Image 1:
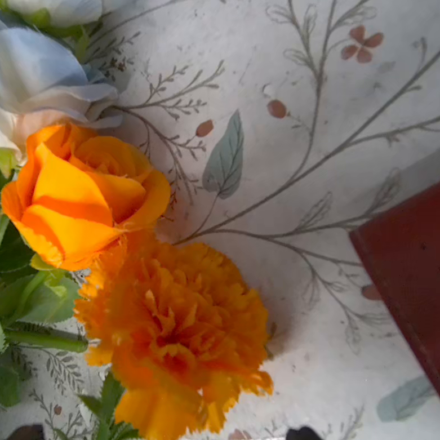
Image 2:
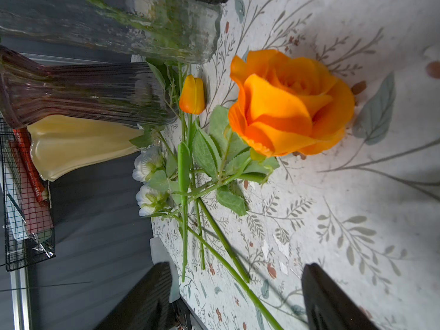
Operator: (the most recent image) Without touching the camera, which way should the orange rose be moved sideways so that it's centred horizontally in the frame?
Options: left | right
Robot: left
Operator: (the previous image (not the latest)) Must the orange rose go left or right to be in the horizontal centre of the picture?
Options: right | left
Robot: right
